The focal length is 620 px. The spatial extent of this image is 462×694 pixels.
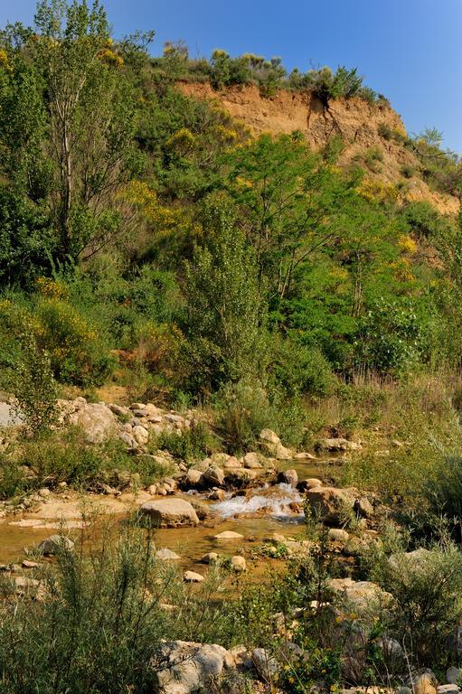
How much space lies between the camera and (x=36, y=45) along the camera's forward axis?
1557cm

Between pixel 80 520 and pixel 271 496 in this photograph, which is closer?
pixel 80 520

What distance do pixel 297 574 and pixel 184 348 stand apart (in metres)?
8.31

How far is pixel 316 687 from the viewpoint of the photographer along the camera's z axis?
9.55 ft

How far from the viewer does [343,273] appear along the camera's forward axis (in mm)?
17953

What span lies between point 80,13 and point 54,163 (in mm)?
3710

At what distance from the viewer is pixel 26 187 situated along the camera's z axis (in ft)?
53.8

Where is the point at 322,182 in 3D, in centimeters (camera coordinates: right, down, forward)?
(244, -441, 1662)

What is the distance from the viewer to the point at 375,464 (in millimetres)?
7902

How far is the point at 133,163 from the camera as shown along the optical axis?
57.0ft

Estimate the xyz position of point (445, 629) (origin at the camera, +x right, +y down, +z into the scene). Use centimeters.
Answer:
(119, 157, 345)

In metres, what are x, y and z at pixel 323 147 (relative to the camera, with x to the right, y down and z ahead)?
(5.08, -10.99, 34.31)

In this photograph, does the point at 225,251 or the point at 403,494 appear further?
the point at 225,251

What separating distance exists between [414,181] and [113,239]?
943 inches

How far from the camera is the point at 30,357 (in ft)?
27.8

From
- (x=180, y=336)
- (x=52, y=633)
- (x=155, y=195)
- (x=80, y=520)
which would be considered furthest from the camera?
(x=155, y=195)

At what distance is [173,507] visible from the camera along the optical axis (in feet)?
23.2

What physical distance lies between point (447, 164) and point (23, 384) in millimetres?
40611

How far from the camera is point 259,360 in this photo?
1235 cm

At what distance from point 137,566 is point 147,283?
1457 centimetres

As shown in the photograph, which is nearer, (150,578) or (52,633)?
(52,633)

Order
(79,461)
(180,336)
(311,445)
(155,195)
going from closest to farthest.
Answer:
(79,461) → (311,445) → (180,336) → (155,195)

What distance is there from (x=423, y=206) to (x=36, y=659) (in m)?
32.6
